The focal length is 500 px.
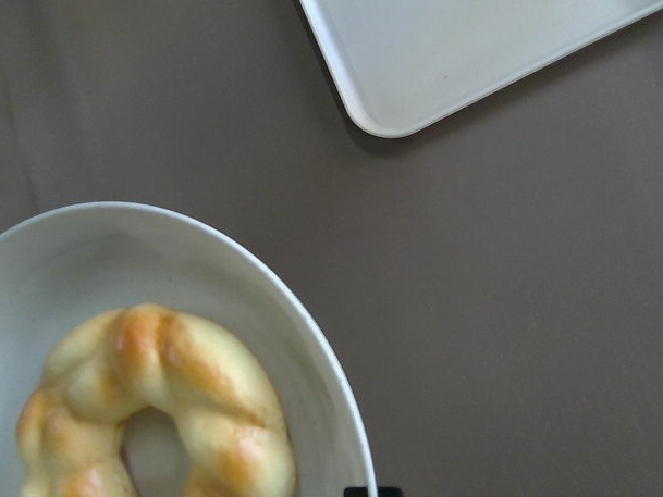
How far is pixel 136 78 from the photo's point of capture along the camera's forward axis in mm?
405

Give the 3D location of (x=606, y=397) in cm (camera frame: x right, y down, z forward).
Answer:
(15.4, 8.4, 28.3)

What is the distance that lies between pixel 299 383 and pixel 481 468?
18.5cm

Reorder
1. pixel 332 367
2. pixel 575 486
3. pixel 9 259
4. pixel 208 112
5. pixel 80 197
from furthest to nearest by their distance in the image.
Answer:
pixel 80 197 > pixel 208 112 > pixel 575 486 > pixel 9 259 > pixel 332 367

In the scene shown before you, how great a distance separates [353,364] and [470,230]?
0.377 feet

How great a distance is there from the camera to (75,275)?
191mm

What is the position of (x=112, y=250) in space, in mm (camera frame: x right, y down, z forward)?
(-80, 1, 183)

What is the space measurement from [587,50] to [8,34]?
484 millimetres

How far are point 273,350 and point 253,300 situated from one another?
19 millimetres

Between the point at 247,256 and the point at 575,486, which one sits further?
the point at 575,486

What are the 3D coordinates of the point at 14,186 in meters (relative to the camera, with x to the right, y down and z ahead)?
(-0.278, -0.054, 0.439)

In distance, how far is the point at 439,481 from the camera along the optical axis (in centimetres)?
30.8

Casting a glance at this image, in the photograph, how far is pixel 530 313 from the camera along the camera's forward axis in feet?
0.98

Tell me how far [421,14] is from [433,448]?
0.28 meters

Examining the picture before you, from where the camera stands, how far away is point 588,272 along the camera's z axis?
0.29 meters

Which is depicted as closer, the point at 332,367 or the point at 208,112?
the point at 332,367

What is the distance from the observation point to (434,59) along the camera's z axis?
328 mm

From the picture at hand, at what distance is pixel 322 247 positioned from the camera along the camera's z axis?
0.34m

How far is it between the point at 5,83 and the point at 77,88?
8.7 centimetres

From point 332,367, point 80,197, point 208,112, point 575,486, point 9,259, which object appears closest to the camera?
point 332,367

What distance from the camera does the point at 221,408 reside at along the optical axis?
0.17 m

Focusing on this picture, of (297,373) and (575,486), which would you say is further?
(575,486)

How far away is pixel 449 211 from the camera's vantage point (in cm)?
31.9
